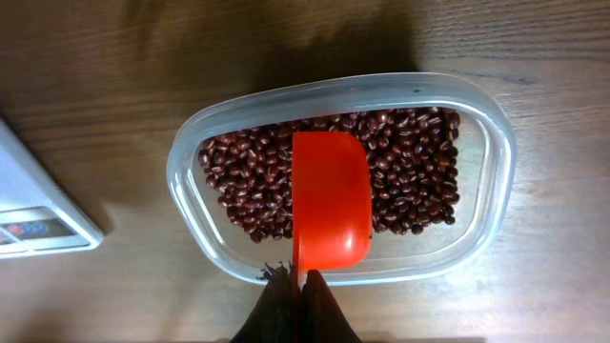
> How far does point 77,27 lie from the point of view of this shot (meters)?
Approx. 0.185 m.
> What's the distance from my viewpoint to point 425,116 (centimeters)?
Approx. 16.0 cm.
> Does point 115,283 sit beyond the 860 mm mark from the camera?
No.
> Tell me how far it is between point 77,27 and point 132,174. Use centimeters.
Approx. 11.0 cm.
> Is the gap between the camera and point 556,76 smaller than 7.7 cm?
No.
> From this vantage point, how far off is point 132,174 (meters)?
Approx. 0.249 m.
